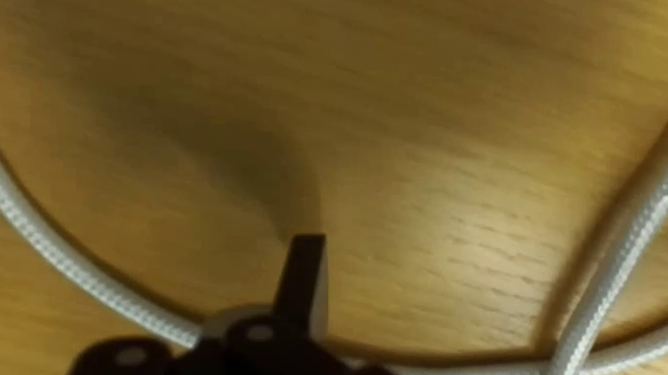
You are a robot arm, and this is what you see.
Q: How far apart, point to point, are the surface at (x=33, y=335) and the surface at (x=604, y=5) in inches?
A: roughly 6.2 inches
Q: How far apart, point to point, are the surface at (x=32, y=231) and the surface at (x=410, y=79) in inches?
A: roughly 3.7 inches
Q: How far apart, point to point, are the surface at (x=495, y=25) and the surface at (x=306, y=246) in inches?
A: roughly 2.4 inches
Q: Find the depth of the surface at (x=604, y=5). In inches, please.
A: 5.8 inches or so.
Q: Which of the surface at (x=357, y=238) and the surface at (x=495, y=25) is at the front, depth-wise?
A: The surface at (x=495, y=25), by the look of it.
